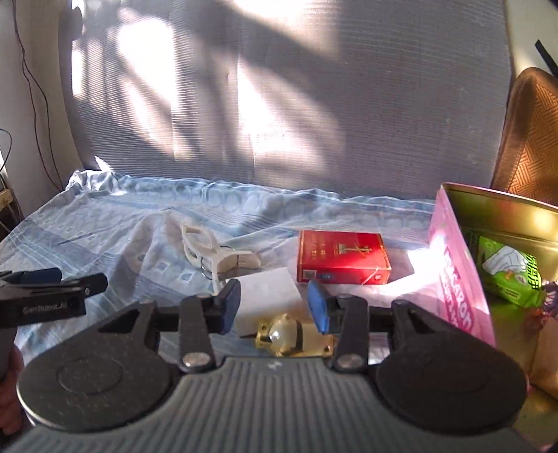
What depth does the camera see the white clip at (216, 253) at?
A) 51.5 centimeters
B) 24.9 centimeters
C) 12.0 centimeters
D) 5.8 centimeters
B)
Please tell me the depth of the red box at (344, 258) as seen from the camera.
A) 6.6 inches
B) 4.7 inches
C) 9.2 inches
C)
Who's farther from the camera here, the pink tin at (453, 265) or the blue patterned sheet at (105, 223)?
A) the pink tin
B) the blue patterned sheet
B)
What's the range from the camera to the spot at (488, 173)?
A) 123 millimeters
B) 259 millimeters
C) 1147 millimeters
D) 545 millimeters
B)
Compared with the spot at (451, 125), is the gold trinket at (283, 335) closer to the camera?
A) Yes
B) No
A)
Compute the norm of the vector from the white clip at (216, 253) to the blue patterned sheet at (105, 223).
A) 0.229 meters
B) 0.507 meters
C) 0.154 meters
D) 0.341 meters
A)
